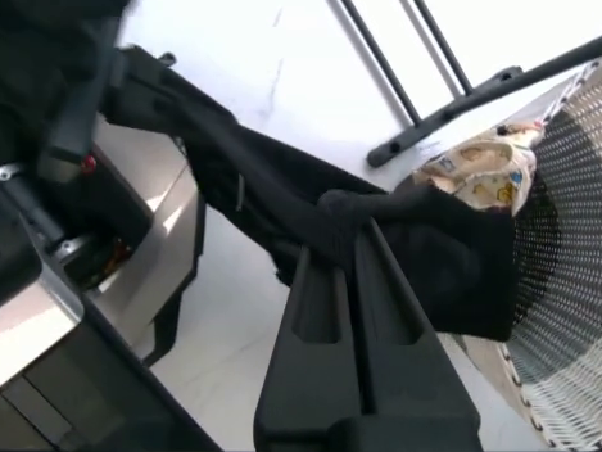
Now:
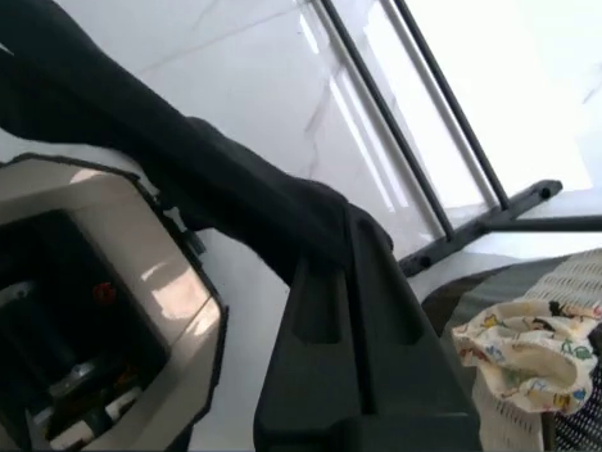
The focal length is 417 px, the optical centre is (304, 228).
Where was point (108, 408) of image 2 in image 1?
[99, 287]
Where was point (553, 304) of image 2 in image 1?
[500, 128]
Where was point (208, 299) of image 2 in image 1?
[185, 168]
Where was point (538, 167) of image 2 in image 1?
[499, 55]
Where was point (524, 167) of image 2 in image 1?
[486, 56]
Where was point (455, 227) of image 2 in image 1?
[422, 116]
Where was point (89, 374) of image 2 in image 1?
[77, 251]
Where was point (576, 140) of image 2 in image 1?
[535, 27]
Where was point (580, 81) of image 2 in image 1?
out of view
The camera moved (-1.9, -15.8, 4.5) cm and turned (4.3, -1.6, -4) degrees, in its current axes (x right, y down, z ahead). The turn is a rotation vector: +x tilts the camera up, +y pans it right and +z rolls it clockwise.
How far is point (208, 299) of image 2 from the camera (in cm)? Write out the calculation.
Same point in image 1: (185, 168)
Lens distortion: small
Without the rotation = (185, 168) rotated by (-4.3, 1.6, 4) degrees = (202, 192)
Parallax in y = 192 − 299 = -107 px
Pixels from centre = 192 − 228 = -36 px
Depth = (focal length × move down − pixels from centre × move ahead) / parallax = (417 × (-15.8) − (-36) × 4.5) / (-107) = (-6588.6 − (-162)) / (-107) = -6426.6 / (-107) = 60.1 cm
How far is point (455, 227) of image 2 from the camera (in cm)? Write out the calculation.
Same point in image 1: (422, 116)
Lens distortion: small
Without the rotation = (422, 116) rotated by (-4.3, 1.6, 4) degrees = (439, 157)
Parallax in y = 157 − 227 = -70 px
Pixels from centre = 157 − 228 = -71 px
Depth = (focal length × move down − pixels from centre × move ahead) / parallax = (417 × (-15.8) − (-71) × 4.5) / (-70) = (-6588.6 − (-319.5)) / (-70) = -6269.1 / (-70) = 89.6 cm
